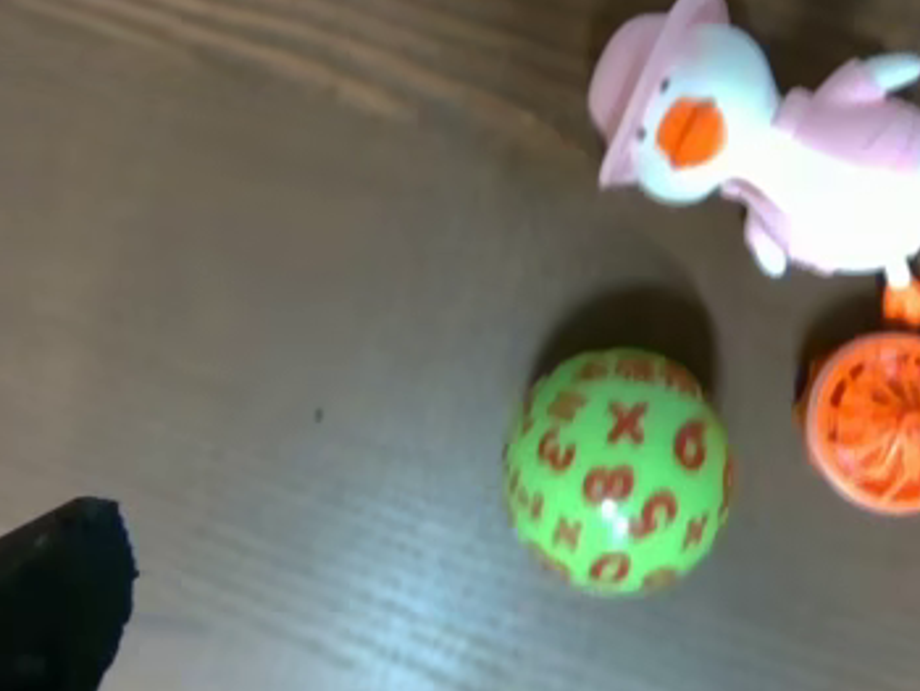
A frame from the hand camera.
To grasp the green ball at (619, 463), what opening width is needed?
a. 0.060m
b. 0.025m
c. 0.038m
=> a.
i need the depth for the green ball at (619, 463)
a. 0.117m
b. 0.213m
=> b.
